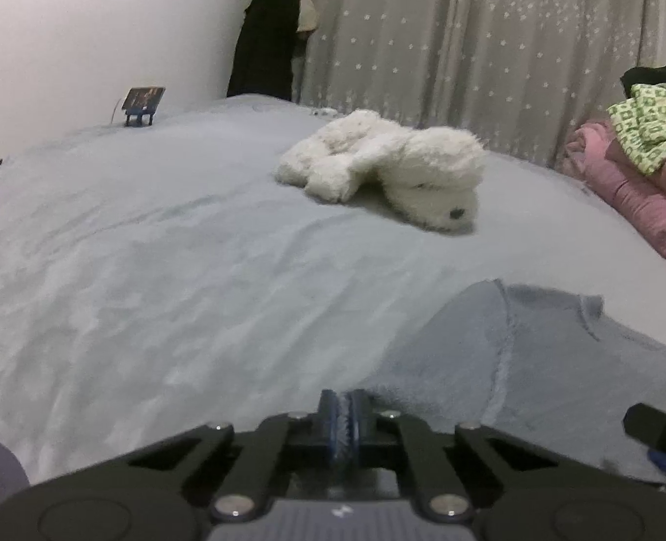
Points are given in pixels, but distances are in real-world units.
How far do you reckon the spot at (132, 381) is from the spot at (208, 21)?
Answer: 2089 millimetres
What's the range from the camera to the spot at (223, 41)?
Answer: 1731 millimetres
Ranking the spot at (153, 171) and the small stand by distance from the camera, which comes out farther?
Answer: the small stand
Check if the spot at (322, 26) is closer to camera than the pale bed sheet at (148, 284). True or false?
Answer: false
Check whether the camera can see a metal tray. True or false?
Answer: false
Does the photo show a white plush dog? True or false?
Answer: true
